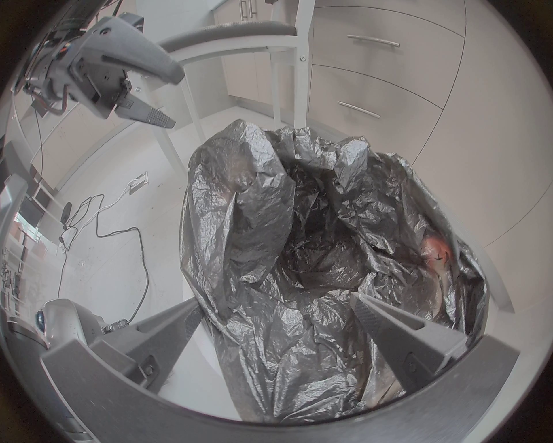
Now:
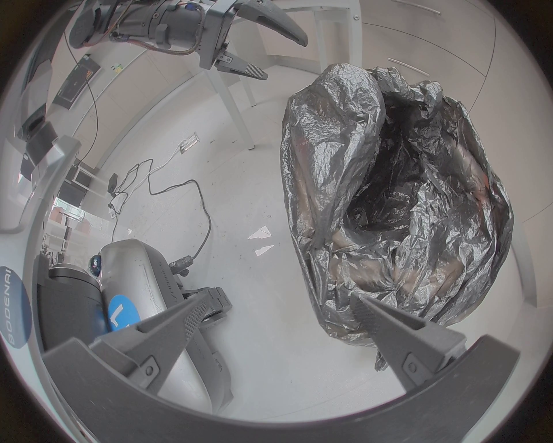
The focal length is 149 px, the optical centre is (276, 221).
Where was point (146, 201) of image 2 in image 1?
[92, 242]
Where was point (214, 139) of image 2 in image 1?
[161, 183]
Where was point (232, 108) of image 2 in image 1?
[172, 158]
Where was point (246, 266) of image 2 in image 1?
hidden
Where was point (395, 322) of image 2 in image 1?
on the gripper
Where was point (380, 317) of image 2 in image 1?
on the gripper
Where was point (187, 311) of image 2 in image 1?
on the gripper
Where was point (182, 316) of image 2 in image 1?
on the gripper
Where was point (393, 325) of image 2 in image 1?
on the gripper
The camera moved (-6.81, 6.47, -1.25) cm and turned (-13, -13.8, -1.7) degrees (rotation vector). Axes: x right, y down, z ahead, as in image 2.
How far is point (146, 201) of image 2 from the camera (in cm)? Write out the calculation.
Match in image 1: (92, 242)
Lens distortion: too large to triangulate
Depth ≈ 60.7 cm
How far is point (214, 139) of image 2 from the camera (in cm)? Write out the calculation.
Match in image 1: (161, 183)
Lens distortion: too large to triangulate
Depth ≈ 60.4 cm
